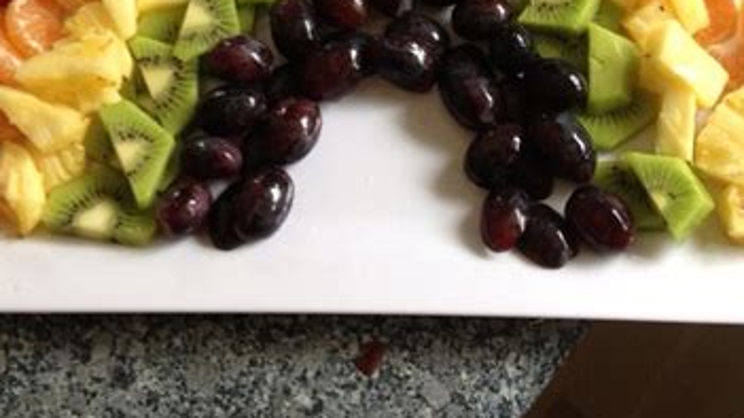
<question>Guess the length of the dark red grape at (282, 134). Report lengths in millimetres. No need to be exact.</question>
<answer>It's about 32mm long.</answer>
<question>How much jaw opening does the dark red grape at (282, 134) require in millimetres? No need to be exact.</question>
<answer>Approximately 19mm.</answer>
